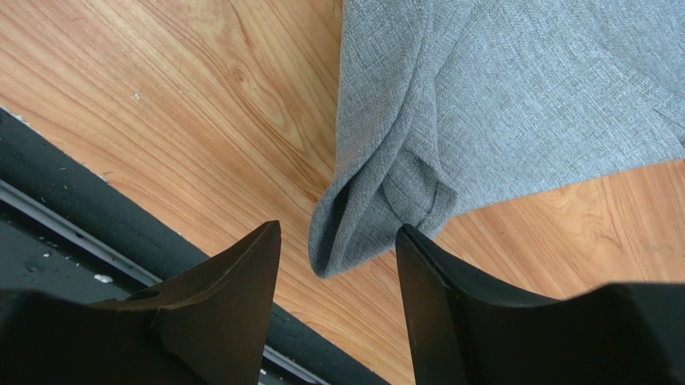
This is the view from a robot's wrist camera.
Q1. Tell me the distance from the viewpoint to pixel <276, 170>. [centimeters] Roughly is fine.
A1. 16 cm

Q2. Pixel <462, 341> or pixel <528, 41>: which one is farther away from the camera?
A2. Pixel <528, 41>

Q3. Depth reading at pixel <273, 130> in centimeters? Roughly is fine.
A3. 16 cm

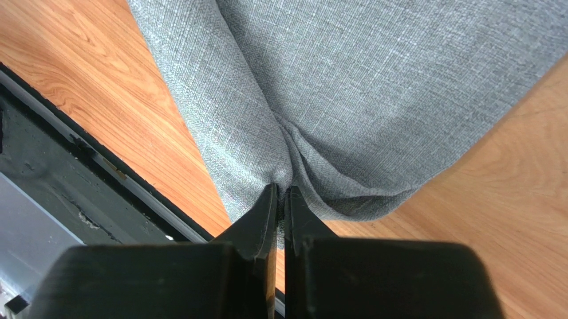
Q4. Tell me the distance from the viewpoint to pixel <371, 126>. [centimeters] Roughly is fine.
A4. 13 cm

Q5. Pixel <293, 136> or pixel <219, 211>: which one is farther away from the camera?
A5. Pixel <219, 211>

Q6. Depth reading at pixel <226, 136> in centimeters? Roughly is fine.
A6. 14 cm

